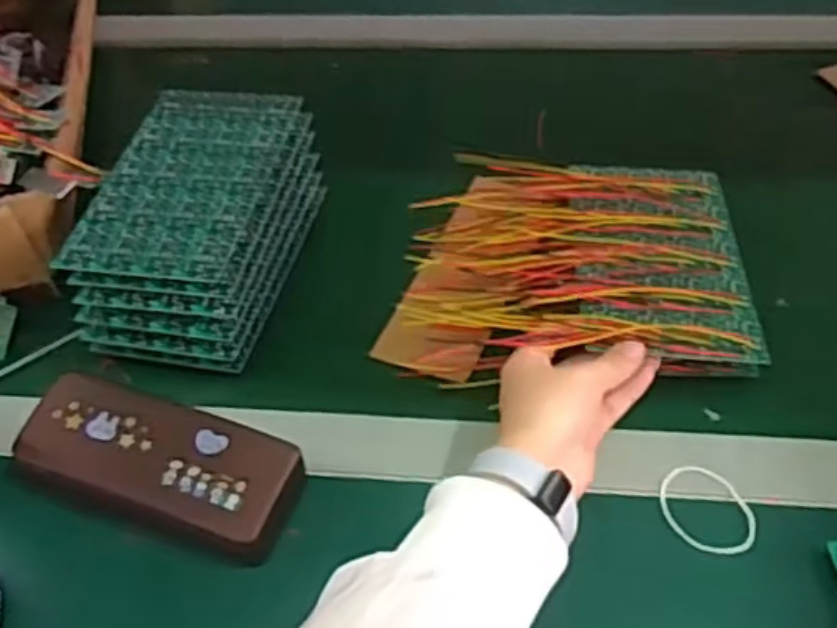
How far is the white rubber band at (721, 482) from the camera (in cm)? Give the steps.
Opposite edges: (668, 472), (747, 551)
Physical size ≈ 5.9 cm
Size in pixels = √((747 − 668)² + (551 − 472)²) = 112 px
Focal length ≈ 890 px
Distance from the camera = focal length × physical size ÷ size in pixels = 890 × 5.9 ÷ 112 = 46.9 cm
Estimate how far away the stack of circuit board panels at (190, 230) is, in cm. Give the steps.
Opposite edges: (253, 93), (120, 357)
Physical size ≈ 19.7 cm
Size in pixels = √((253 − 120)² + (357 − 93)²) = 296 px
Distance from the camera = focal length × physical size ÷ size in pixels = 890 × 19.7 ÷ 296 = 59.2 cm
